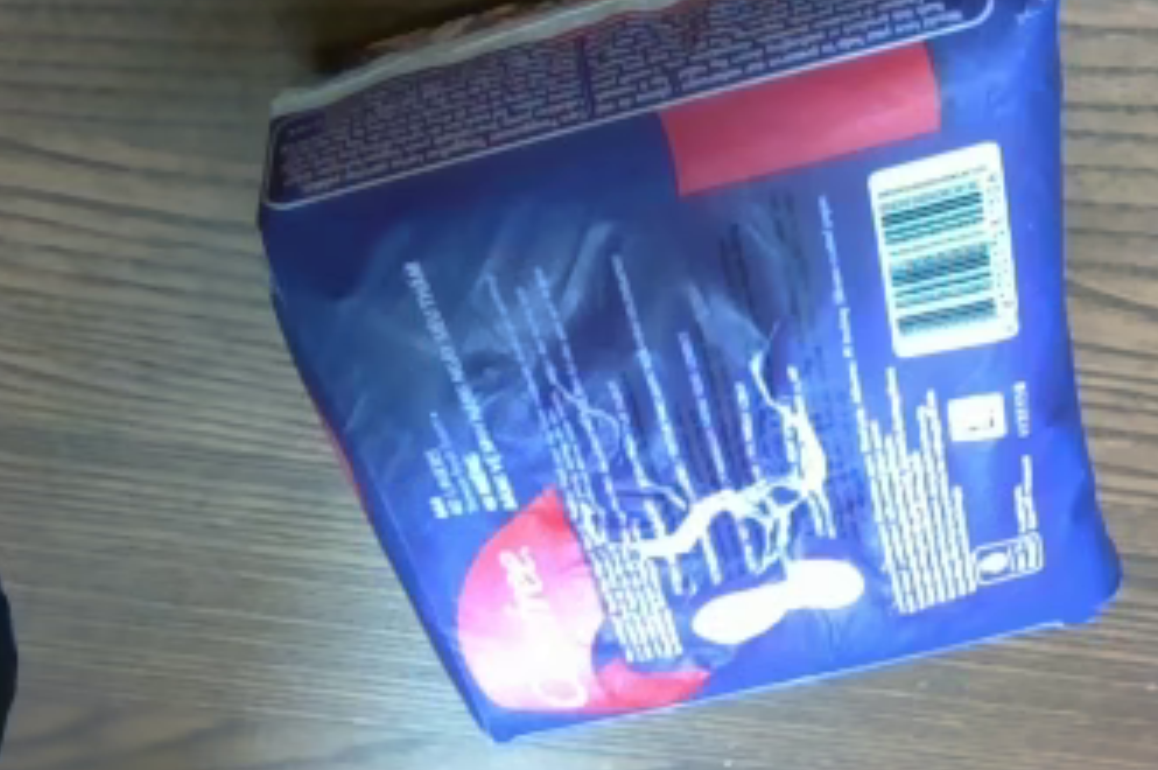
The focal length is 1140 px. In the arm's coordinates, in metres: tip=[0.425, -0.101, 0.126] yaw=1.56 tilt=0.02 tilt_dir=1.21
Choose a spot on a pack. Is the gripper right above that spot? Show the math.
Pack: at (659, 215)
Spot straight below the gripper: (564, 226)
Offset right in the picture ≈ 0.014 m
Offset up in the picture ≈ 0.002 m
Picture right, in the arm's axes = (cos(yaw), sin(yaw)) = (cos(1.56), sin(1.56)) = (0.011, 1.000)
Picture up, in the arm's axes = (-sin(yaw), cos(yaw)) = (-1.000, 0.011)
Move = offset right × picture right + offset up × picture up = 0.014 × (0.011, 1.000) + 0.002 × (-1.000, 0.011) = (-0.002, 0.014) m
Goal = tip + move = (0.425, -0.101) + (-0.002, 0.014) = (0.423, -0.087) m
Length of the move = √((-0.002)² + 0.014²) = 0.014 m
Lined up (within 0.02 m)? 0.014 < 0.02, so yes
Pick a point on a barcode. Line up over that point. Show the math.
Barcode: at (939, 197)
Spot straight below the gripper: (564, 226)
Offset right in the picture ≈ 0.053 m
Offset up in the picture ≈ 0.005 m
Picture right, in the arm's axes = (cos(yaw), sin(yaw)) = (cos(1.56), sin(1.56)) = (0.011, 1.000)
Picture up, in the arm's axes = (-sin(yaw), cos(yaw)) = (-1.000, 0.011)
Move = offset right × picture right + offset up × picture up = 0.053 × (0.011, 1.000) + 0.005 × (-1.000, 0.011) = (-0.004, 0.053) m
Goal = tip + move = (0.425, -0.101) + (-0.004, 0.053) = (0.421, -0.048) m
Length of the move = √((-0.004)² + 0.053²) = 0.053 m
Lined up already (within 0.02 m)? 0.053 ≥ 0.02, so no
